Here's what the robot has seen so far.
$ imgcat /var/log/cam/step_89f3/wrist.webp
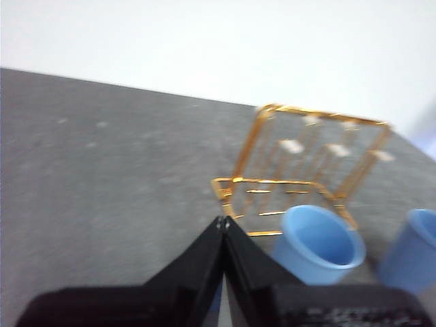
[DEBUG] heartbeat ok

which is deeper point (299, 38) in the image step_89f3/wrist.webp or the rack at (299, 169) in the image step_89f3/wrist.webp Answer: Point (299, 38) in the image step_89f3/wrist.webp
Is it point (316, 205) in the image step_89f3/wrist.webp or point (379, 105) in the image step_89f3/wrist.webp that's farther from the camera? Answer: Point (379, 105) in the image step_89f3/wrist.webp
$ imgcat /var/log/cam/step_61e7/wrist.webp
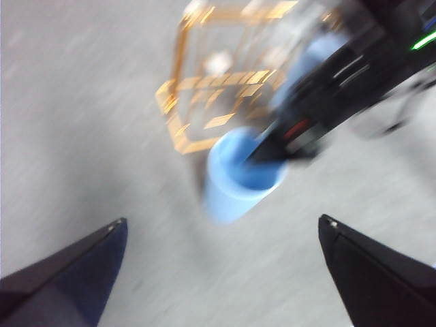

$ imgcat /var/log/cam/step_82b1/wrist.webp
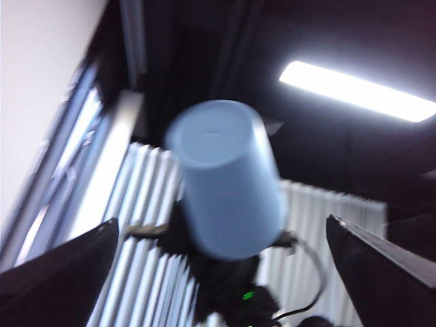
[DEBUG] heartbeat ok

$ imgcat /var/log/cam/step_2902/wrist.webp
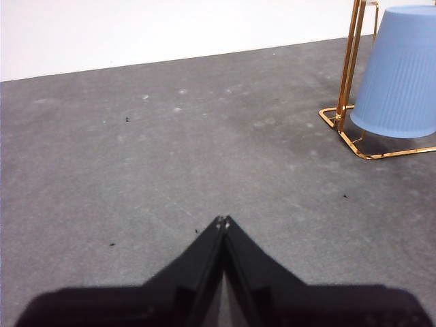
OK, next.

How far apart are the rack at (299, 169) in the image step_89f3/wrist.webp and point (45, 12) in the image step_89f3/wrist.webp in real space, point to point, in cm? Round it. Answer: 58 centimetres
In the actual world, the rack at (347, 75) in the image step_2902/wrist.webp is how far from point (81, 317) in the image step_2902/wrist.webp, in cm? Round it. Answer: 38 centimetres
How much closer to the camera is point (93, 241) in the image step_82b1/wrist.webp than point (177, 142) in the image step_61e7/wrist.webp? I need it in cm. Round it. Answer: 36 centimetres
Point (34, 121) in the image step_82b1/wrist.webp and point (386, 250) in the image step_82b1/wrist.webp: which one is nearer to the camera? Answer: Point (386, 250) in the image step_82b1/wrist.webp
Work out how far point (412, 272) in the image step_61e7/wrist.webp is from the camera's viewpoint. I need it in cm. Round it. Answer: 8 centimetres
